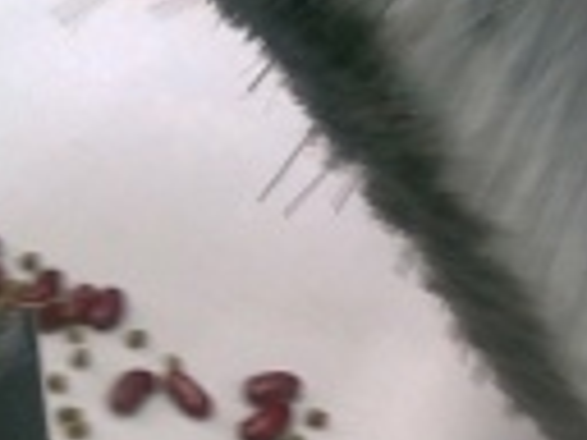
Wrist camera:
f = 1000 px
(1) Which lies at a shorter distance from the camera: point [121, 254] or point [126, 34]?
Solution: Point [121, 254].
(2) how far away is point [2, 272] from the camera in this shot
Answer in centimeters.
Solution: 26.8 centimetres.
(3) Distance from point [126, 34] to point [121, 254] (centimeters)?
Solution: 14.0 centimetres.
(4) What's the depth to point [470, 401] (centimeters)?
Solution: 27.3 centimetres.
